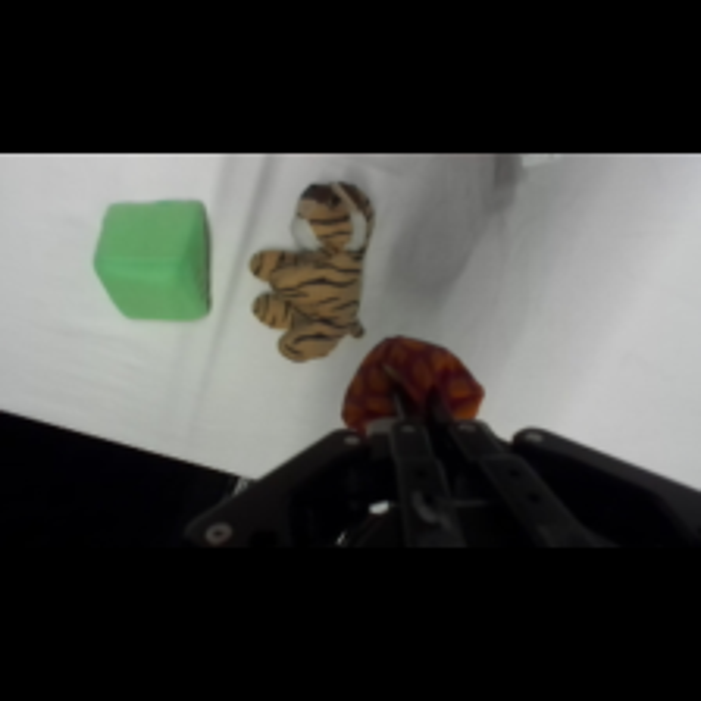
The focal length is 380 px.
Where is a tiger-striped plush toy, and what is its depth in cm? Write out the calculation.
Location: (314, 295)
Edge pixels: (299, 361), (319, 187)
Size in pixels = sqrt((319 - 299)^2 + (361 - 187)^2) = 175 px
Physical size: about 13.1 cm
Distance from the camera = focal length * physical size / size in pixels = 380 * 13.1 / 175 = 28.4 cm
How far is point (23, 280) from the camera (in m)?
0.347
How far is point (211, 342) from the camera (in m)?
0.364
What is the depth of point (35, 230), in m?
0.333
